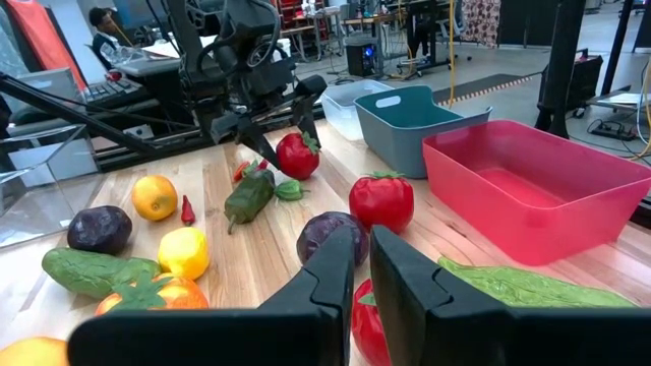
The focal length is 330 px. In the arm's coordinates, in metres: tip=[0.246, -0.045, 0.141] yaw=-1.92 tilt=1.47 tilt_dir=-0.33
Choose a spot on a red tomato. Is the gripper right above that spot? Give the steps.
Red tomato: at (380, 197)
Going straight down, the gripper lands: below the image
Gap right in the image ≈ 0.025 m
Gap up in the image ≈ 0.195 m
Image right, in the arm's axes = (cos(yaw), sin(yaw)) = (cos(-1.92), sin(-1.92)) = (-0.342, -0.940)
Image up, in the arm's axes = (-sin(yaw), cos(yaw)) = (0.940, -0.342)
Move = gap right · image right + gap up · image up = 0.025 · (-0.342, -0.940) + 0.195 · (0.940, -0.342) = (0.175, -0.090) m
Target = tip + move = (0.246, -0.045) + (0.175, -0.090) = (0.421, -0.135) m
Length of the move = √(0.175² + (-0.090)²) = 0.197 m
Lined up (within 0.02 m)? 0.197 ≥ 0.02, so no
